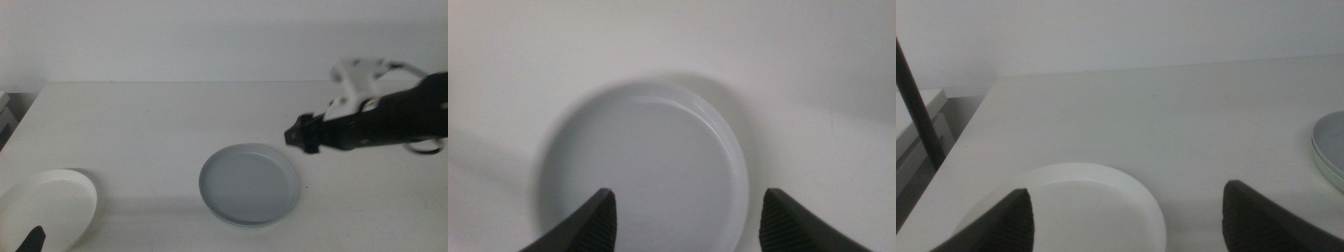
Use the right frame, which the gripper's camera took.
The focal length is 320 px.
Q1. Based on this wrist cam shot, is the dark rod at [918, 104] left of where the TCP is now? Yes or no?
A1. Yes.

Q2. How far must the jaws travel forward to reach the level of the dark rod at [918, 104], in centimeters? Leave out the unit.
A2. 27

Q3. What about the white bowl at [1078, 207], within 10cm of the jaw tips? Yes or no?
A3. No.

